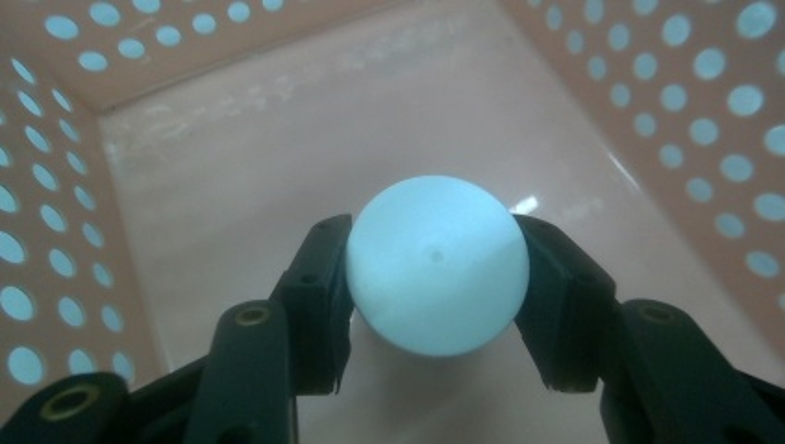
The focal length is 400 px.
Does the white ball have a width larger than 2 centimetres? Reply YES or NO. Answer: YES
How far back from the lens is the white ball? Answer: 7.5 centimetres.
